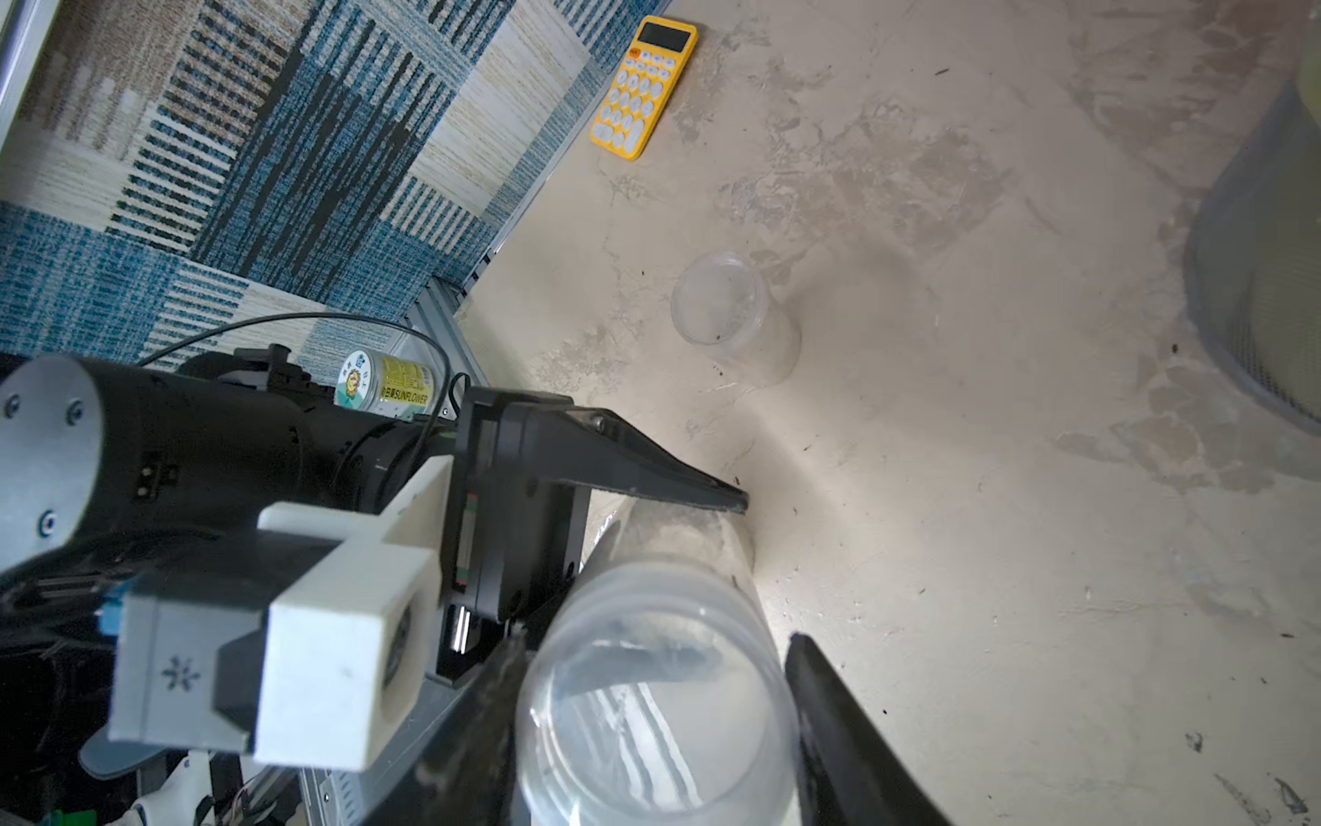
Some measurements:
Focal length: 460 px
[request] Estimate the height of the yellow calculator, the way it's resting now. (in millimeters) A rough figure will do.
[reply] Its top is 17 mm up.
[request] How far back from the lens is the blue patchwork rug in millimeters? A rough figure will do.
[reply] I'd say 465 mm.
